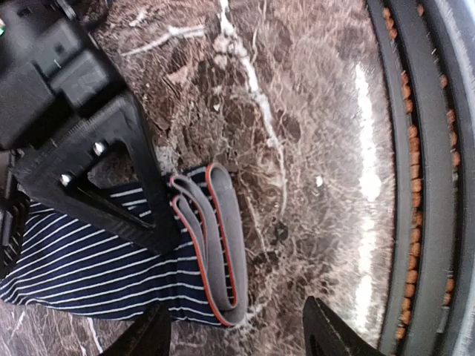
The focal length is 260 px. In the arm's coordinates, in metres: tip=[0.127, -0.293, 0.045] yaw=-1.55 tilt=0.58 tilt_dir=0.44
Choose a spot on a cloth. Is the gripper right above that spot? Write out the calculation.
Cloth: at (76, 268)
Going straight down, the gripper lands at: (255, 285)
Gap right in the image ≈ -0.128 m
Gap up in the image ≈ -0.002 m
Image right, in the arm's axes = (cos(yaw), sin(yaw)) = (cos(-1.55), sin(-1.55)) = (0.021, -1.000)
Image up, in the arm's axes = (-sin(yaw), cos(yaw)) = (1.000, 0.021)
Move = gap right × image right + gap up × image up = -0.128 × (0.021, -1.000) + (-0.002) × (1.000, 0.021) = (-0.005, 0.128) m
Goal = tip + move = (0.127, -0.293) + (-0.005, 0.128) = (0.122, -0.165) m
Distance to move = √((-0.005)² + 0.128²) = 0.128 m
Lined up (within 0.02 m)? 0.128 ≥ 0.02, so no
